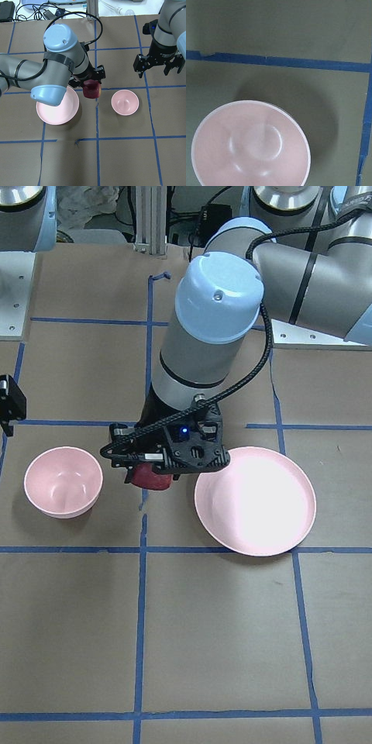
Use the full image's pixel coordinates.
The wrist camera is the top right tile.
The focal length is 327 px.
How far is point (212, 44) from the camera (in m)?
0.351
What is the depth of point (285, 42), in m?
0.350
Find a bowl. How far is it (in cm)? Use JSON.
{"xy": [251, 154], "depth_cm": 38.3}
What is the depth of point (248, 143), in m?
0.380
